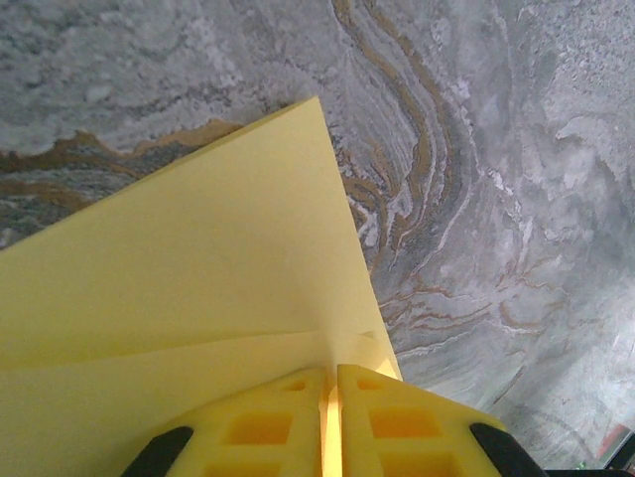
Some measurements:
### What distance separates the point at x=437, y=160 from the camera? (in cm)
About 9.6 cm.

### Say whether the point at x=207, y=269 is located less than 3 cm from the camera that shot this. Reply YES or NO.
NO.

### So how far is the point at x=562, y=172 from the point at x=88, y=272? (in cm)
Somewhere around 15.0 cm.

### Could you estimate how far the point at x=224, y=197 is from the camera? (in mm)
The point at x=224, y=197 sits about 66 mm away.

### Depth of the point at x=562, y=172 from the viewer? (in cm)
Approximately 14.0 cm.

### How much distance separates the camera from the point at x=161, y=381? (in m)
0.067 m.

